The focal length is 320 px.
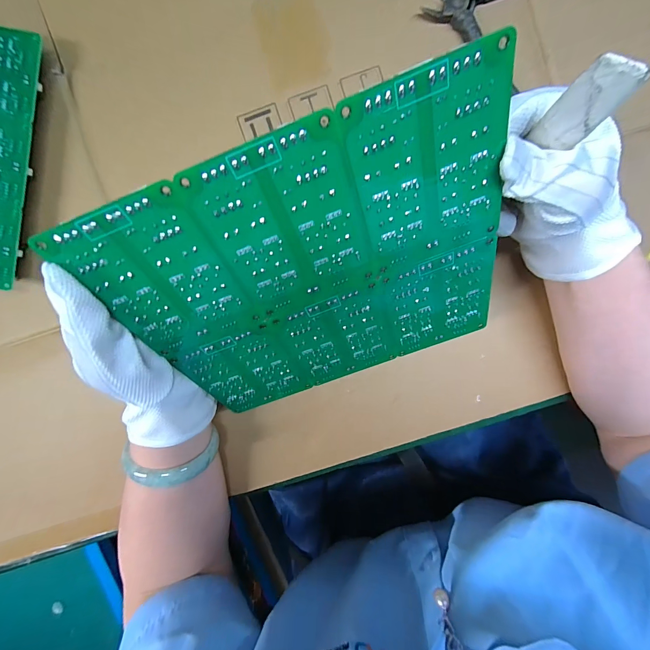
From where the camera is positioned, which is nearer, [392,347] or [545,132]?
[545,132]

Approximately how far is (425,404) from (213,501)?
0.664 ft

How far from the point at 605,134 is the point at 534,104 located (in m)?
0.044

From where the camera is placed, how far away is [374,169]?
0.463 ft

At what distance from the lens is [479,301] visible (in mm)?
216

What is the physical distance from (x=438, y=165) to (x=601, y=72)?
0.065m

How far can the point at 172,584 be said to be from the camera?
259mm

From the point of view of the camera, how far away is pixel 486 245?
0.182 m

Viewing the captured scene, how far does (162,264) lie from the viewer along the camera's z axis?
0.504 feet

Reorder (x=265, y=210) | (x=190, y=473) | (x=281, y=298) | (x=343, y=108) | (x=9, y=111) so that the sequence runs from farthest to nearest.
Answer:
(x=9, y=111) → (x=190, y=473) → (x=281, y=298) → (x=265, y=210) → (x=343, y=108)

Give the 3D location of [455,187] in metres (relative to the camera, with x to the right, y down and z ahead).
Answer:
(0.063, -0.066, 0.154)

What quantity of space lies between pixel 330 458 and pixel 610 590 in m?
0.201

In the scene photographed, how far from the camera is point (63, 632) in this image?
46.5 cm

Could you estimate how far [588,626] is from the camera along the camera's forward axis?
7.07 inches

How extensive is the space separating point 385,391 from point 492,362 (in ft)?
0.331

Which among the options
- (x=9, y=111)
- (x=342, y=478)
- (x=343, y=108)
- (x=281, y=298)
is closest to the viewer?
(x=343, y=108)

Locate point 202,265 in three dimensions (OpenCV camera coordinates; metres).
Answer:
(-0.061, -0.030, 0.158)

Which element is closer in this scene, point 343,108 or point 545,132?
point 343,108

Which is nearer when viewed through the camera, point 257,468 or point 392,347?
point 392,347

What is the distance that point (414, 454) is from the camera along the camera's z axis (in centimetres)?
41.0

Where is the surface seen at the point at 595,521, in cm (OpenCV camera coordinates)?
(18.9, 13.7, 22.1)

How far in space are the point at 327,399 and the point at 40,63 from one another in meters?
0.372

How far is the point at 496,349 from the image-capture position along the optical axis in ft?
0.941
